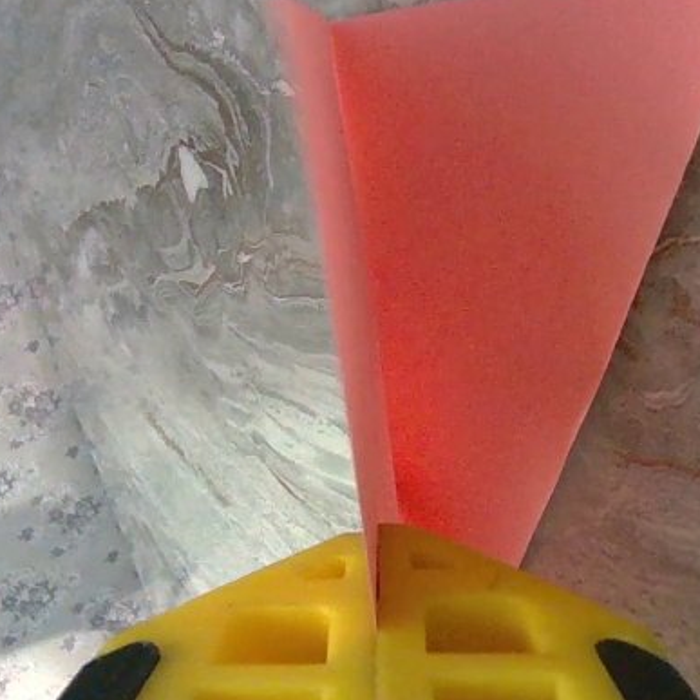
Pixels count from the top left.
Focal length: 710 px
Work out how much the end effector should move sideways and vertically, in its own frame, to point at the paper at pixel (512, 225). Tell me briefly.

Go 2.1 centimetres right and 3.6 centimetres up.

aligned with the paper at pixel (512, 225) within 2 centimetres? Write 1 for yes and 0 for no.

0

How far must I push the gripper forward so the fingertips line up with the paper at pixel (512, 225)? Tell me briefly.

3.2 centimetres.

